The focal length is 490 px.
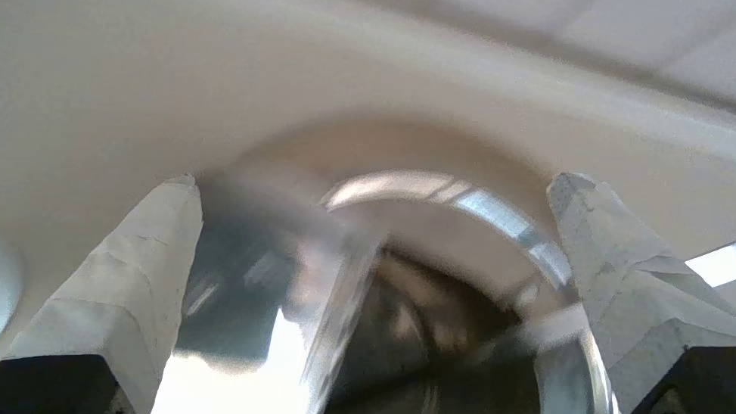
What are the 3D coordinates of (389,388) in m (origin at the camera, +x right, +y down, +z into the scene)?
(0.012, 0.099, 0.267)

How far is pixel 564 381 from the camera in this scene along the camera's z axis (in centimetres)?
29.2

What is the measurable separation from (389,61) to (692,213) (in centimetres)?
22.9

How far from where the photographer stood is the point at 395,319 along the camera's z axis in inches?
11.04

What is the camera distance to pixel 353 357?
26.6 cm

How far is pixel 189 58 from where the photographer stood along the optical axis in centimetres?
29.0

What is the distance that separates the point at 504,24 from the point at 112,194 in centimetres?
25.8

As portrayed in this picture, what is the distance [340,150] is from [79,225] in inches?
5.86

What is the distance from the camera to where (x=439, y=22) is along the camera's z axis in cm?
31.8

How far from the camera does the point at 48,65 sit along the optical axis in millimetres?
266

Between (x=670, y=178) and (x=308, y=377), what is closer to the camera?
(x=308, y=377)

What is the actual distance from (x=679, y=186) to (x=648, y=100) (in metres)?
0.064

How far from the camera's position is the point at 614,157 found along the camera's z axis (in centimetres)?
34.8

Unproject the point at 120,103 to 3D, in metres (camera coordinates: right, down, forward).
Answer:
(-0.141, -0.059, 0.271)

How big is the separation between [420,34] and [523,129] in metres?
0.094

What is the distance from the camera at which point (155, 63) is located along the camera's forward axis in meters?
0.284

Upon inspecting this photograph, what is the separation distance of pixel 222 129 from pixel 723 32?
0.989ft

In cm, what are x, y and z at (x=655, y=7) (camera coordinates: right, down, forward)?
(16.5, -11.4, 29.5)

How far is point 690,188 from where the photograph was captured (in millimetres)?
353
